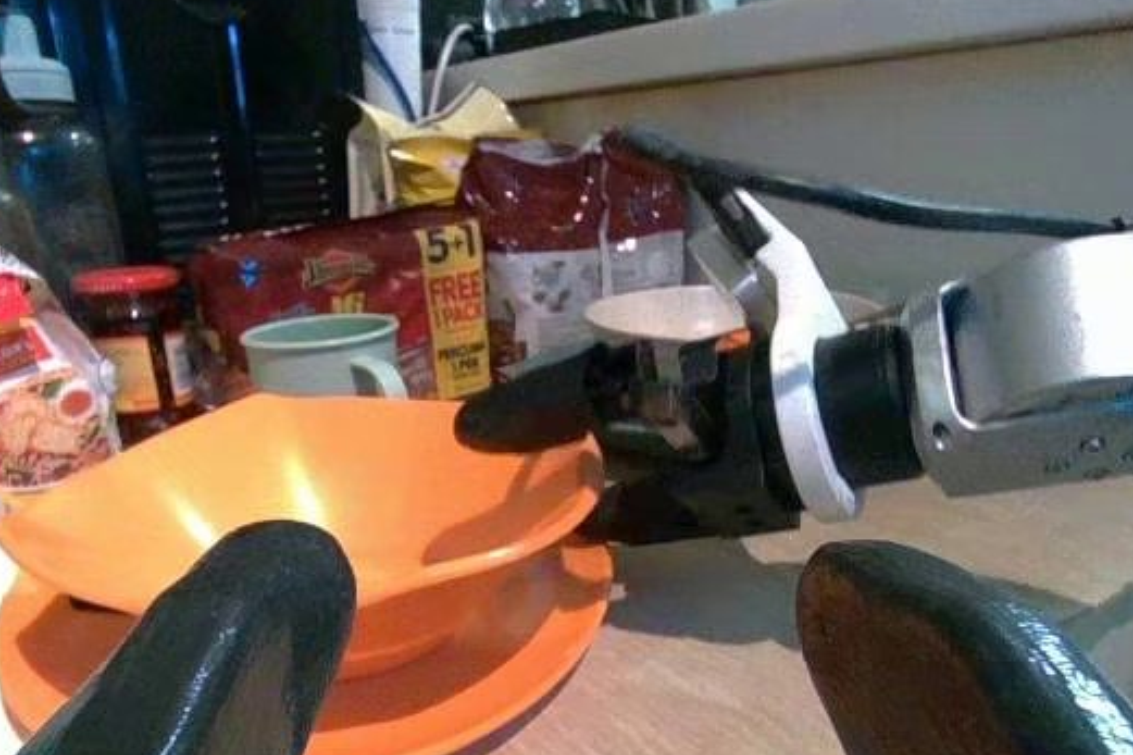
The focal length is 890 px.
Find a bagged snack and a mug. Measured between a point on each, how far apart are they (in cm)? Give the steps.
Bagged snack: at (409, 264), depth ~ 55.6 cm
Mug: at (327, 355), depth ~ 43.6 cm
Difference across the image ~ 8.1 cm
Depth difference = 55.6 - 43.6 = 12.0 cm
Total distance = sqrt(difference across the image**2 + depth difference**2) = sqrt(8.1**2 + 12.0**2) = 14.5 cm
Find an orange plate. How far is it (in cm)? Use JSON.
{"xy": [386, 725], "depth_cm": 24.9}
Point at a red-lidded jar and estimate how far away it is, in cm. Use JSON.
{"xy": [129, 307], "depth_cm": 52.5}
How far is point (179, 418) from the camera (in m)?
0.55
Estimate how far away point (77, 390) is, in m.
0.46
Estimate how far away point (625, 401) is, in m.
0.28
